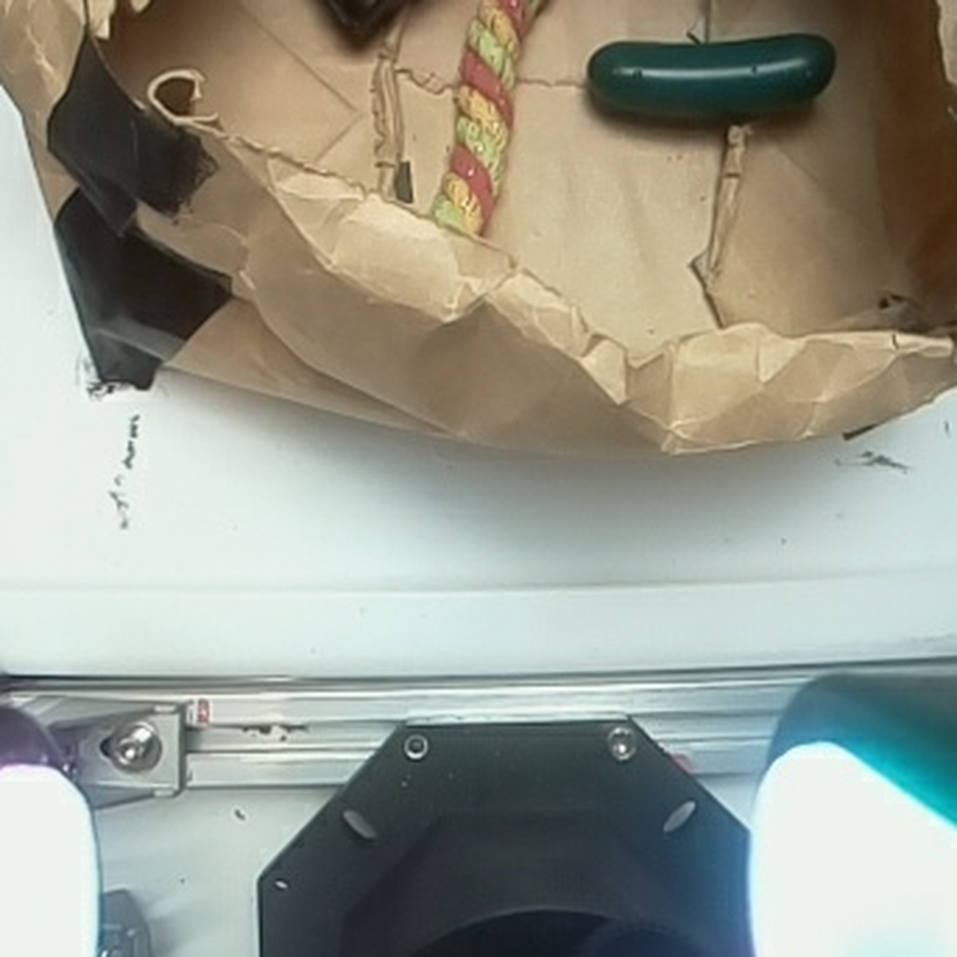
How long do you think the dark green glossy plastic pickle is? 75 millimeters or so.
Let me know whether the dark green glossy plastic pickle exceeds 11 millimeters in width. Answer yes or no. Yes.
